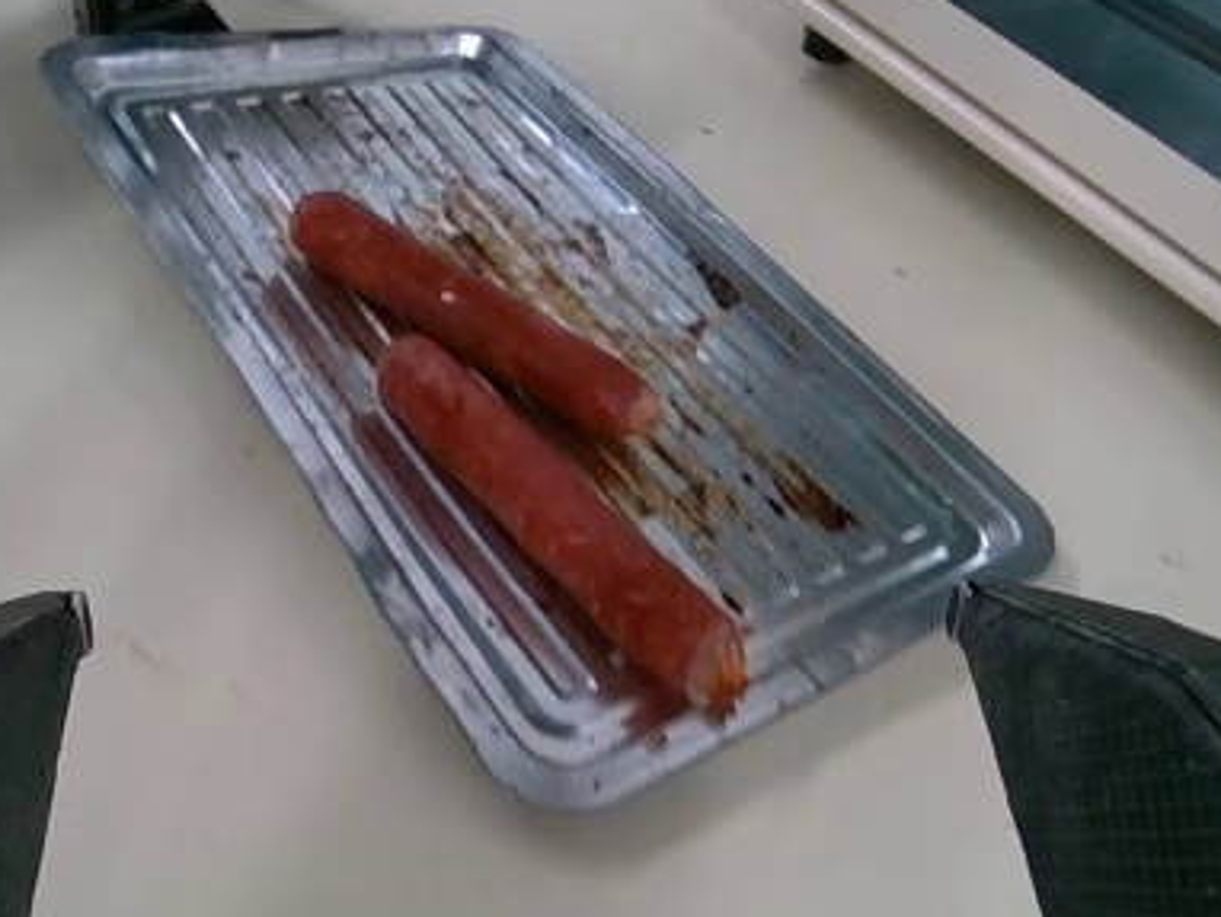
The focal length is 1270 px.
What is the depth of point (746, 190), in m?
0.394
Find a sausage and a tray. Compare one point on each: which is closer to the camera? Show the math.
Sausage: pixel (653, 615), depth: about 22.9 cm
Tray: pixel (829, 506), depth: about 28.7 cm
Compare the depths: 22.9 < 28.7
Closer: sausage
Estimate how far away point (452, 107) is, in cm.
38.9
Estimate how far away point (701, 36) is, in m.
0.461
